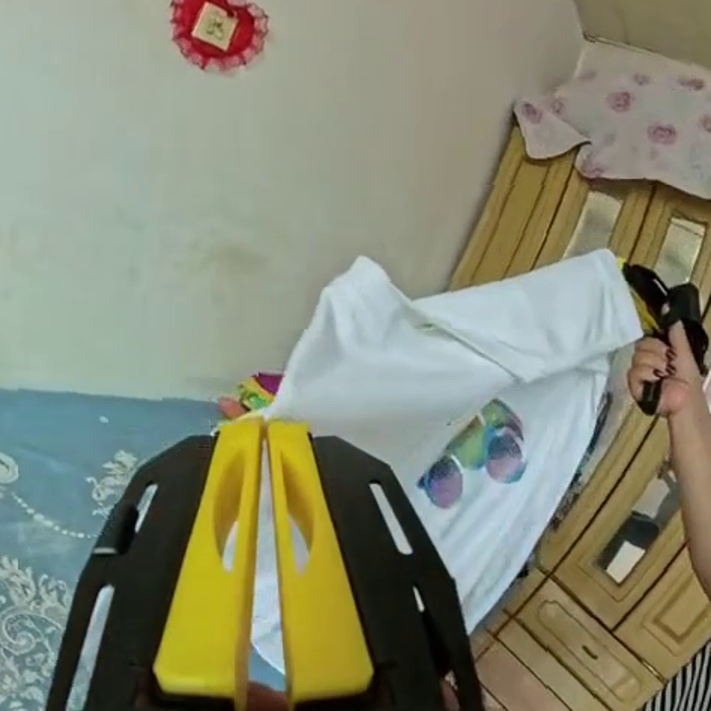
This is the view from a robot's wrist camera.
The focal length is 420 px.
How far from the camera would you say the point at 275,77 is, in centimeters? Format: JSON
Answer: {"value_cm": 118.4}
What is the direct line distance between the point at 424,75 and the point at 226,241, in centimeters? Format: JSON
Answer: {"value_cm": 111.1}
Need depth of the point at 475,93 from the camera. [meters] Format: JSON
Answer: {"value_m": 1.865}
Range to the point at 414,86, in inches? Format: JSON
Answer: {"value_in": 62.4}
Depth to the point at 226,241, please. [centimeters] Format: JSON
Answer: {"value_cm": 129.4}
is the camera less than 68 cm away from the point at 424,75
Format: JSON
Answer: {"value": false}
